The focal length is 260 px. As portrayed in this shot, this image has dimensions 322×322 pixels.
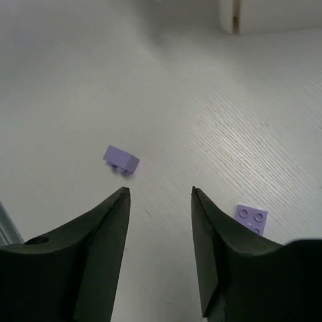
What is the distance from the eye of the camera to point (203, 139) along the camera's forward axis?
1.056 ft

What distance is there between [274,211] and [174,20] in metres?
0.284

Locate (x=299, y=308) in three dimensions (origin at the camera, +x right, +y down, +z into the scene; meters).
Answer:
(0.018, 0.019, 0.033)

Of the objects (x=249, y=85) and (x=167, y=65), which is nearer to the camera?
(x=249, y=85)

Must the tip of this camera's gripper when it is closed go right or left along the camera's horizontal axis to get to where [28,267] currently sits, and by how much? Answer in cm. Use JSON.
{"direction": "left", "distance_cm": 2.3}

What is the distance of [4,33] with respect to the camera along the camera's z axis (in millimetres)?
437

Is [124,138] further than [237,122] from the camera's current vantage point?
Yes

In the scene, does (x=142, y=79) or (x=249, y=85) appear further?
(x=142, y=79)

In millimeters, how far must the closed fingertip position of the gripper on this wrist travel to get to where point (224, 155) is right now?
181

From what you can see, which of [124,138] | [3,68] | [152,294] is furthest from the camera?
[3,68]

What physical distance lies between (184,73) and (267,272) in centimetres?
33.1

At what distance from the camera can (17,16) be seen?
1.434ft

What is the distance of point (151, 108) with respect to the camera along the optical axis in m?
0.347

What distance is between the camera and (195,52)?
347 mm

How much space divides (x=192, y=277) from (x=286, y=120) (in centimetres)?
21.2

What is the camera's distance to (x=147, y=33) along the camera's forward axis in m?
0.371

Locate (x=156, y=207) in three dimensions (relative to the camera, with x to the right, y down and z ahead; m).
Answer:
(-0.005, 0.057, 0.319)

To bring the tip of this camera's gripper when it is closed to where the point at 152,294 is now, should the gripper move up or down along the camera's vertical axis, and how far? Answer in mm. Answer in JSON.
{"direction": "down", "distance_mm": 136}

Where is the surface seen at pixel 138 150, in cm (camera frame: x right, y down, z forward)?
(-2.9, -1.3, 34.0)

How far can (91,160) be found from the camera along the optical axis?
0.354 meters

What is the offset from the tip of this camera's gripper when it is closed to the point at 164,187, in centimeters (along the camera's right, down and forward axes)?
(0.5, 1.4, 17.3)

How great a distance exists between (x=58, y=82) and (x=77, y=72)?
32 mm

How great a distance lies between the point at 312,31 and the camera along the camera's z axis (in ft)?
1.031

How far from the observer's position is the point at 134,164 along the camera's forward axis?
0.325 meters

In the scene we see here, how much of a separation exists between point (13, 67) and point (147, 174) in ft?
0.928

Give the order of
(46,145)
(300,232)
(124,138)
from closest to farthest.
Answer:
(300,232), (124,138), (46,145)

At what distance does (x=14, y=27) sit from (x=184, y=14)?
278 mm
